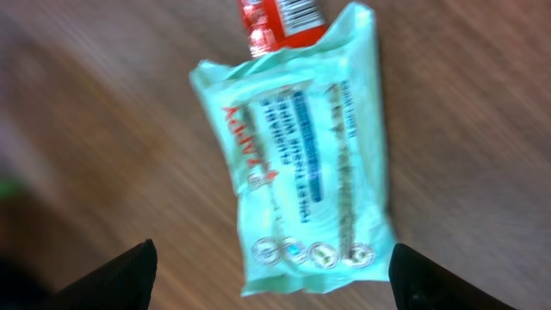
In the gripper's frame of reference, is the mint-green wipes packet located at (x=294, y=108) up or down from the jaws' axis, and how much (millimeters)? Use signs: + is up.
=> 41
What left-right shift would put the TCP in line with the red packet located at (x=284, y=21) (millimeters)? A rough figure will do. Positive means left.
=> -5
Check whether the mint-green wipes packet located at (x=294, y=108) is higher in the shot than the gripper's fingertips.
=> yes
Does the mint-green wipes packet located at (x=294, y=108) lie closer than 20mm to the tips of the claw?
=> no
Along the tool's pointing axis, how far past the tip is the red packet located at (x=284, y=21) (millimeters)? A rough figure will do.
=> 60
